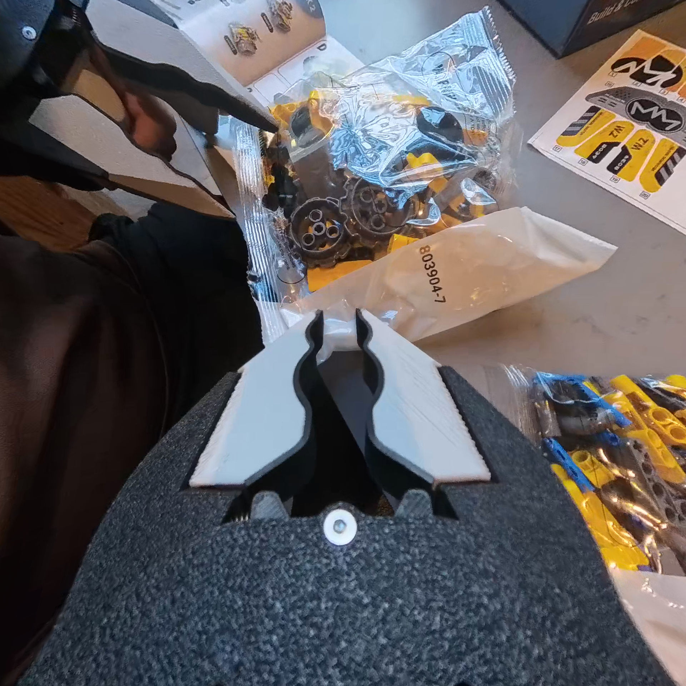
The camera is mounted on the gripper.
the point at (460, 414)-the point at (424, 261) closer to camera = point at (460, 414)
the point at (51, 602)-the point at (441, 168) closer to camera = point at (441, 168)
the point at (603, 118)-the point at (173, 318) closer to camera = point at (603, 118)
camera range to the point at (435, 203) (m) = 0.14
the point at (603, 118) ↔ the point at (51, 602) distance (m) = 0.48
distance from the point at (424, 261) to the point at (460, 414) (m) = 0.08
